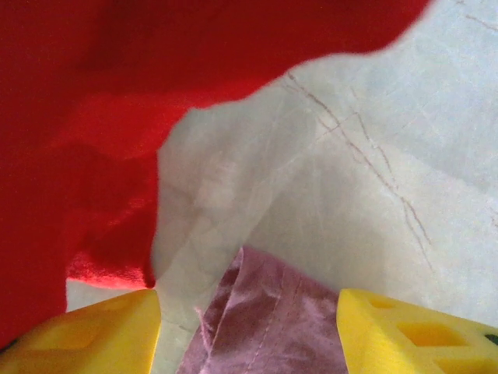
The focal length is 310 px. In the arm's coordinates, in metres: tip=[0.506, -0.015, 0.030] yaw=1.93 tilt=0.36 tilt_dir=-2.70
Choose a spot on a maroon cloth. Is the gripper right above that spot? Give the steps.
Maroon cloth: at (268, 319)
Going straight down, the gripper lands at: (247, 295)
Error right in the image ≈ 0.007 m
Error up in the image ≈ -0.008 m
Image right, in the arm's axes = (cos(yaw), sin(yaw)) = (cos(1.93), sin(1.93)) = (-0.352, 0.936)
Image up, in the arm's axes = (-sin(yaw), cos(yaw)) = (-0.936, -0.352)
Move = error right × image right + error up × image up = 0.007 × (-0.352, 0.936) + (-0.008) × (-0.936, -0.352) = (0.005, 0.009) m
Goal = tip + move = (0.506, -0.015) + (0.005, 0.009) = (0.511, -0.006) m
Length of the move = √(0.005² + 0.009²) = 0.010 m
Lined up (within 0.02 m)? 0.010 < 0.02, so yes
